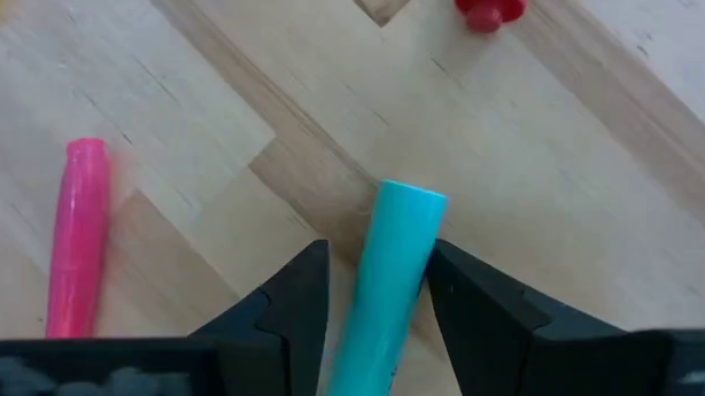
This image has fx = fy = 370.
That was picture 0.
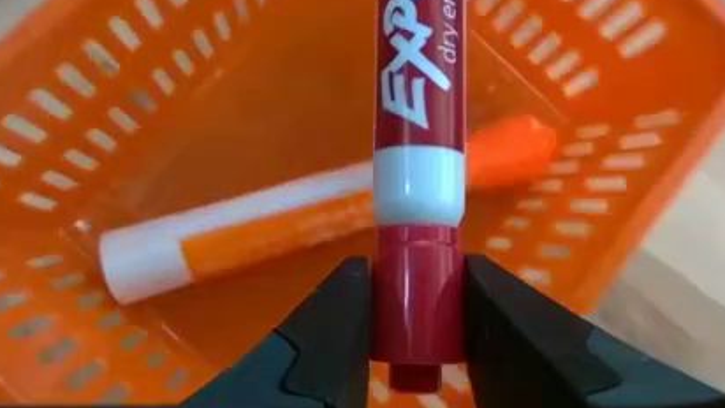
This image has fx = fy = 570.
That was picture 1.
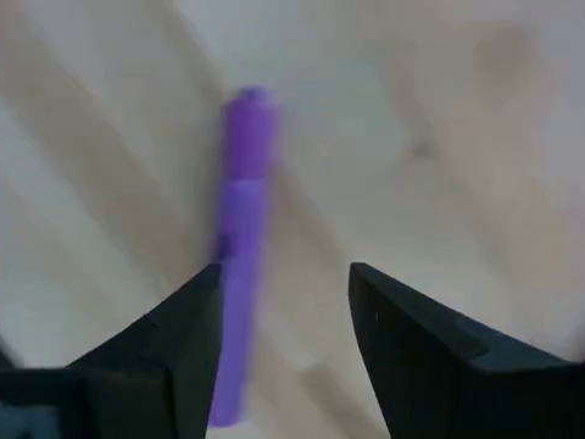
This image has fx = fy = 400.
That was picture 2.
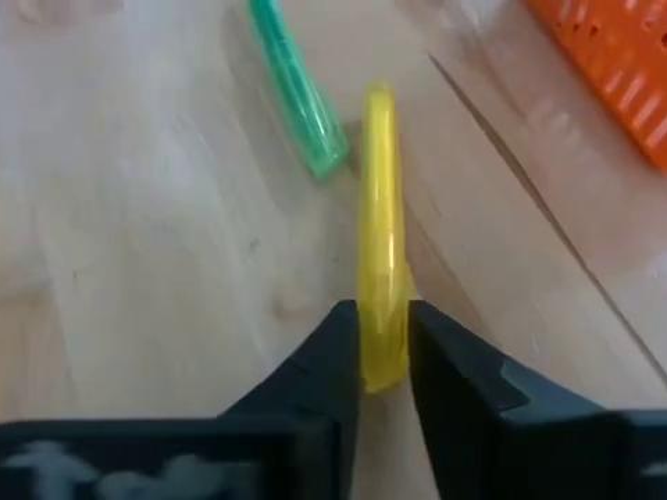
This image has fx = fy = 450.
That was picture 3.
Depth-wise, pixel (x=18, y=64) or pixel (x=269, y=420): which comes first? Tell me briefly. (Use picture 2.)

Pixel (x=18, y=64), I think.

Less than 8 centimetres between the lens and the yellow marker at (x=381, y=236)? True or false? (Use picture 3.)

false

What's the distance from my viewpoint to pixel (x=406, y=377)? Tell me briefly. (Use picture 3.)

Roughly 11.4 centimetres from the viewpoint.

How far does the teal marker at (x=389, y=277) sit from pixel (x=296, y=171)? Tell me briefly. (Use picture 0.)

Close to 4.4 centimetres.

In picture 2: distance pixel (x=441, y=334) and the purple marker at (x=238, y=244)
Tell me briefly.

About 8.2 centimetres, straight-line.

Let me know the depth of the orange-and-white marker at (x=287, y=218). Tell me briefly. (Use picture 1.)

The depth is 14.5 centimetres.

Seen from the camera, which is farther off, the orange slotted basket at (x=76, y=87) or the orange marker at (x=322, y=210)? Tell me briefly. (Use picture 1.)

It's the orange marker.

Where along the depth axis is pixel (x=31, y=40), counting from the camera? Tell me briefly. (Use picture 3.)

Looks like 15.7 centimetres.

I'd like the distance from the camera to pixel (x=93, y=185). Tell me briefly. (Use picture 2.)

I'd estimate 14.9 centimetres.

